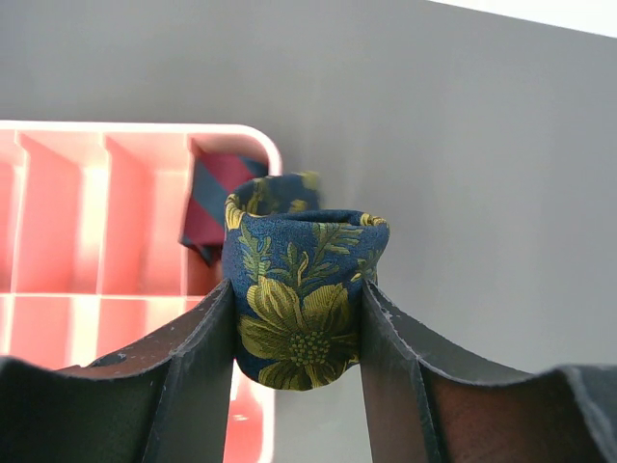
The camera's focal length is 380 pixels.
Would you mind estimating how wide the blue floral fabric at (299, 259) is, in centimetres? Around 4.4 centimetres.
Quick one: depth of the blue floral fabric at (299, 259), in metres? Around 0.115 metres.
